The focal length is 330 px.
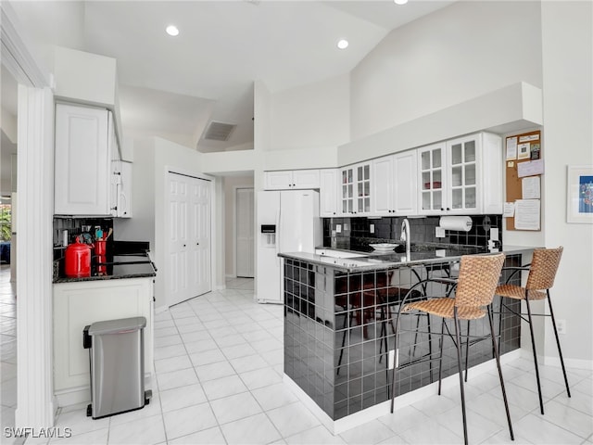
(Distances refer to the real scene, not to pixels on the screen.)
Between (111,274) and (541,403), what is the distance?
315 cm

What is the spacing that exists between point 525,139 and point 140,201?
490cm

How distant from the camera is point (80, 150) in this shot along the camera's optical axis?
249 centimetres

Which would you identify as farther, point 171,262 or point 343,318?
point 171,262

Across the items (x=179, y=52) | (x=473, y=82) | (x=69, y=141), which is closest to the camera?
(x=69, y=141)

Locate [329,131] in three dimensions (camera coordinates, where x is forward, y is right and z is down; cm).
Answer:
(552, 56, -155)

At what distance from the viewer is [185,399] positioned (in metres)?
2.41

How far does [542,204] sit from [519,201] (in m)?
0.19

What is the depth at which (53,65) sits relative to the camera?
7.69 feet

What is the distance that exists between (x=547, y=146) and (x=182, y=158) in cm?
468

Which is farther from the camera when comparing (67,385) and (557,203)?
(557,203)

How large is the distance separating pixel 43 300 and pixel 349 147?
4040 millimetres

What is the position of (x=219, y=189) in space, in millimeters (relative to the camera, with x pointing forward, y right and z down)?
(6105, -1453, -618)

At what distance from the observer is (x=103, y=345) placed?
7.09 ft

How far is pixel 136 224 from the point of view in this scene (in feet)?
16.3

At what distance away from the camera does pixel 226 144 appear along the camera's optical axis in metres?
7.91

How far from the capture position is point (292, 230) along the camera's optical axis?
509 cm

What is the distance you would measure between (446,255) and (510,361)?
138cm

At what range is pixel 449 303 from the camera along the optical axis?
2086 millimetres

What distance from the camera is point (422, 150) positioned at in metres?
3.74

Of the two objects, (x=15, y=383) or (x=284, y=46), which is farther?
(x=284, y=46)

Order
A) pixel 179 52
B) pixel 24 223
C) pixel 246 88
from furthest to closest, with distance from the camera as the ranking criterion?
pixel 246 88, pixel 179 52, pixel 24 223

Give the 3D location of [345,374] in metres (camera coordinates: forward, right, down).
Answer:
(2.05, 0.31, 0.96)
